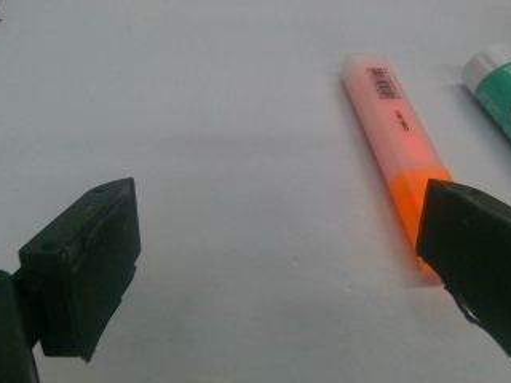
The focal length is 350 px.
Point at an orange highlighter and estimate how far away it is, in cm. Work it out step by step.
Pixel: (408, 158)
Edge pixels: (375, 155), (426, 134)
Size in the image = √((426 - 375)² + (155 - 134)²) = 55 px
Real size ≈ 2.3 cm
Distance from the camera = focal length × real size / size in the image = 350 × 2.3 / 55 = 14.6 cm
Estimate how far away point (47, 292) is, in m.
0.063
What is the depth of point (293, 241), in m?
0.136
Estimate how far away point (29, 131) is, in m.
0.157
